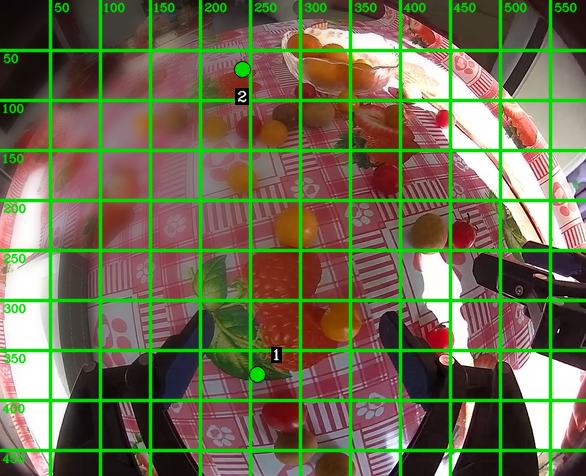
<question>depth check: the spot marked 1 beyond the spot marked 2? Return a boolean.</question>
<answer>False</answer>
